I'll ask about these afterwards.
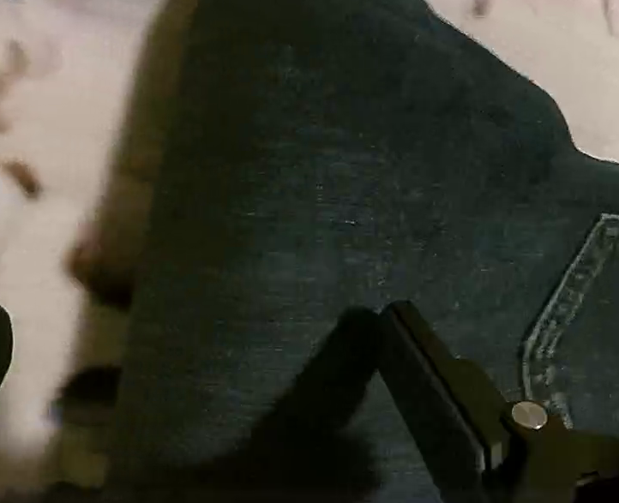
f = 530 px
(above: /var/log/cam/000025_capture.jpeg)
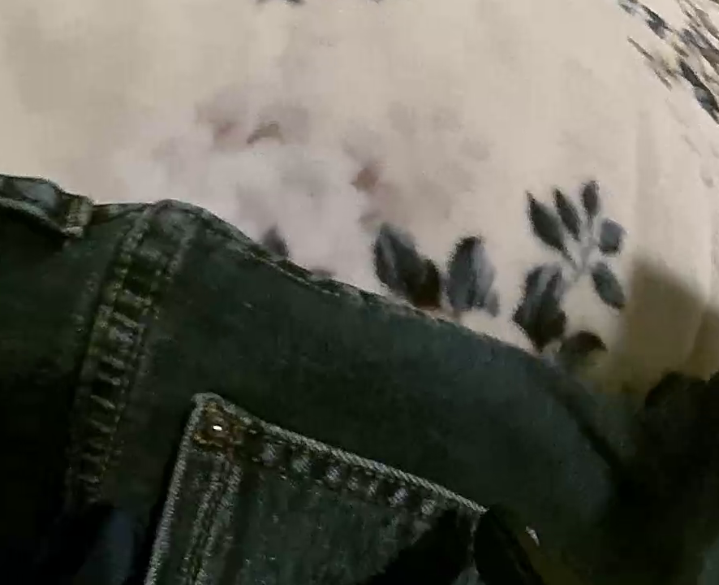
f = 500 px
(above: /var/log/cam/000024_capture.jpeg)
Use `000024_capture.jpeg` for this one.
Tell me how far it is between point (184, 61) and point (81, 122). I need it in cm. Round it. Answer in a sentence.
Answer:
The distance is about 4 centimetres.
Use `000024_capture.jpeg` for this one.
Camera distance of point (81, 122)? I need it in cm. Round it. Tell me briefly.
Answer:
About 14 centimetres.
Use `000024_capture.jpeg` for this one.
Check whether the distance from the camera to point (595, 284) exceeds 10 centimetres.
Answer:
Yep.
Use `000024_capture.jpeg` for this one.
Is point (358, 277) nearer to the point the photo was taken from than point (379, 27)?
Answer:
Yep.
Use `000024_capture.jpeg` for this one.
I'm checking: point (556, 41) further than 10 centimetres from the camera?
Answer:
Yep.
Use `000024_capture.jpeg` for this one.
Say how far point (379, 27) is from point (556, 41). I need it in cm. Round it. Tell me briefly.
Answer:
Somewhere around 10 centimetres.
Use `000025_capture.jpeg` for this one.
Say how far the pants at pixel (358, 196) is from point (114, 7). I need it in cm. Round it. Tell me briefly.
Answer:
Around 10 centimetres.
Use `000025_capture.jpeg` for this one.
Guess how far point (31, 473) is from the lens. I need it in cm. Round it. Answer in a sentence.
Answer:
The camera is 15 centimetres from point (31, 473).
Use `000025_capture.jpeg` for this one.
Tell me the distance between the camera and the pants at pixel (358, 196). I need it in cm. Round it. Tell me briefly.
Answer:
Around 14 centimetres.
